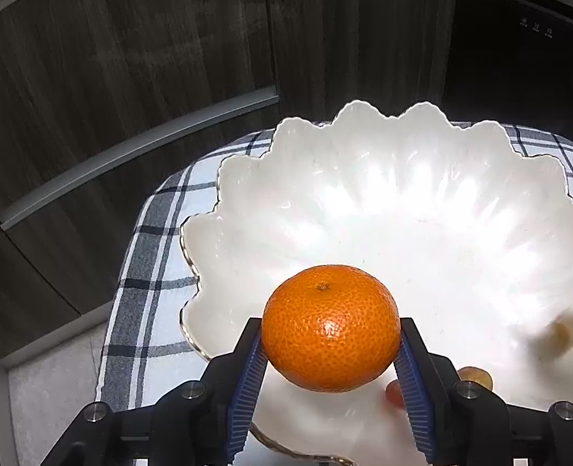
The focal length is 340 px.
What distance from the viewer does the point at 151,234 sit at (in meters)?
0.283

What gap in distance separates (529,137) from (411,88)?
1.446 feet

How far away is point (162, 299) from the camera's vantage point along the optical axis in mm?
242

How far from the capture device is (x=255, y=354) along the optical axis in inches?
3.90

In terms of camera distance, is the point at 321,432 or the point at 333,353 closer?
the point at 333,353

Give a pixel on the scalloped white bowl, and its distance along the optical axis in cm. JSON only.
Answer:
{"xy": [444, 173], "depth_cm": 26.6}

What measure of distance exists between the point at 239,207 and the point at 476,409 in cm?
19.4

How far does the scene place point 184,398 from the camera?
7.4 cm

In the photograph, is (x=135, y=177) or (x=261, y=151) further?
(x=135, y=177)

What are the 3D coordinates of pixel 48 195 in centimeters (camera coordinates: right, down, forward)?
(-42.9, -6.8, 49.6)

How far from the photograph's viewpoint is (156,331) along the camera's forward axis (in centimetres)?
22.4

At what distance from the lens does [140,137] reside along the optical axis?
526mm

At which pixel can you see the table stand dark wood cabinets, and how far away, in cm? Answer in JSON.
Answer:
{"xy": [112, 57], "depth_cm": 41.4}

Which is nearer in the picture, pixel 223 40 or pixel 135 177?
pixel 223 40

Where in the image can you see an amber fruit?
[474, 377]

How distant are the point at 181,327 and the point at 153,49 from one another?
0.460 m

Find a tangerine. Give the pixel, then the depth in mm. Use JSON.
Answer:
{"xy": [330, 335], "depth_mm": 92}

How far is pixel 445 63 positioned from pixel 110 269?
87.6 cm

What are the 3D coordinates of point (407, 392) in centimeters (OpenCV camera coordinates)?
(3.5, 4.7, 8.8)

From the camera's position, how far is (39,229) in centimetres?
52.3

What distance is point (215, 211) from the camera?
21.5cm
